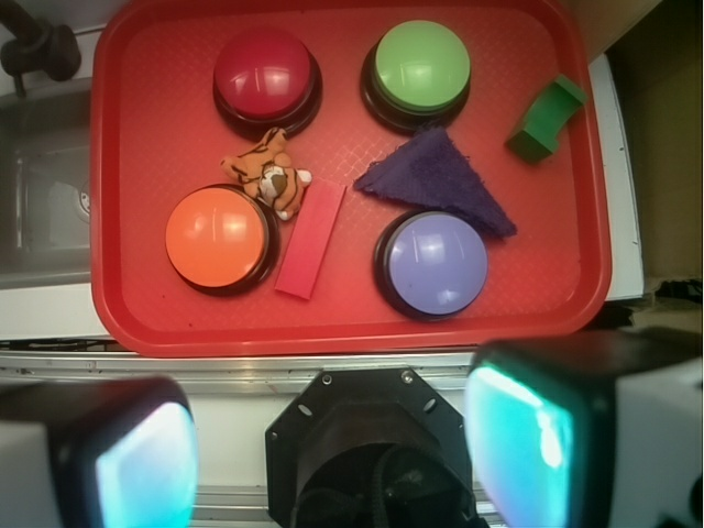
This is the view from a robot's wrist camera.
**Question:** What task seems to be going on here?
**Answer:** A gripper seems to be getting ready to press a button or pick up an item from a tray.

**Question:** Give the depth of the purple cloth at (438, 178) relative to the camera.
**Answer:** About 27 centimeters.

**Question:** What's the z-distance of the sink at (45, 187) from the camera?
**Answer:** About 31 centimeters.

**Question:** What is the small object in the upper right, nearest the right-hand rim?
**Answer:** A curved green block

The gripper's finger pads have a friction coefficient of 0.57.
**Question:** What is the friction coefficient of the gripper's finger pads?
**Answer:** The finger pads have a friction coefficient of 0.57.

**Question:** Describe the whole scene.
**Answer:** A red tray holds four domed buttons in red, green, orange and purple, along with a small tiger toy, a purple cloth, a red block and a curved green block. A grey sink is partly visible on the left. Two glowing gripper fingers reach in from the bottom of the view.

